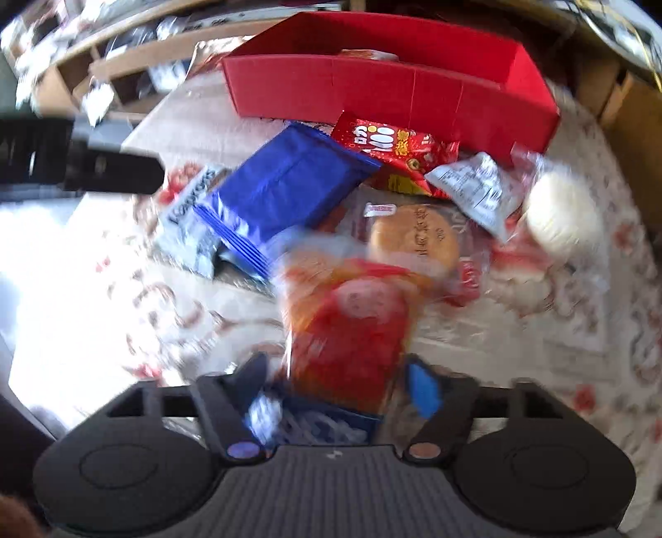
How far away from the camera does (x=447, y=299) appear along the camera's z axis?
6.90 inches

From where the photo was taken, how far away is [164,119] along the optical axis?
0.278 metres

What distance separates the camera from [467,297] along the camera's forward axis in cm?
16.7

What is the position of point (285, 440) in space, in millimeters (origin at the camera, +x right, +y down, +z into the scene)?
(-20, 62, 113)

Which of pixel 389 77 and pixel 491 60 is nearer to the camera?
pixel 389 77

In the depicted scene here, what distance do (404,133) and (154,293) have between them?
218 millimetres

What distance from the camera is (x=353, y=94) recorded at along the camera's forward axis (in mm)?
210

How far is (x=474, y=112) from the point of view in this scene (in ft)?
0.612

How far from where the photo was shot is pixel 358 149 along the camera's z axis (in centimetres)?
21.3

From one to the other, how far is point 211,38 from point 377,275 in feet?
1.679

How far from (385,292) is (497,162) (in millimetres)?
183

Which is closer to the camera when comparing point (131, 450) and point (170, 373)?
point (131, 450)

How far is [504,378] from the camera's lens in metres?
0.153

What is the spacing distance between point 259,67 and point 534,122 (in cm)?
22.3

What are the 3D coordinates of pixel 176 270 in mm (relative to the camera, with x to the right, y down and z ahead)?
(-107, -12, 191)

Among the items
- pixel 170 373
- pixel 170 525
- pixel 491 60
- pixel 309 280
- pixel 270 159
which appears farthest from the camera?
pixel 491 60

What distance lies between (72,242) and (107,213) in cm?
4.8

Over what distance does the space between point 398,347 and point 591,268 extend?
151mm

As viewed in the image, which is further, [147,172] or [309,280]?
[309,280]

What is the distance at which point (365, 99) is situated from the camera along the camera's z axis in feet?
0.691

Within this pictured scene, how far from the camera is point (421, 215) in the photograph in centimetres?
17.0

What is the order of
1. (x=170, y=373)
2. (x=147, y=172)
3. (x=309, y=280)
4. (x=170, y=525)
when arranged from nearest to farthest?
(x=170, y=525) < (x=147, y=172) < (x=309, y=280) < (x=170, y=373)

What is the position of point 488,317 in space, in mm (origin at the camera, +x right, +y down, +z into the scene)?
(93, 18, 168)
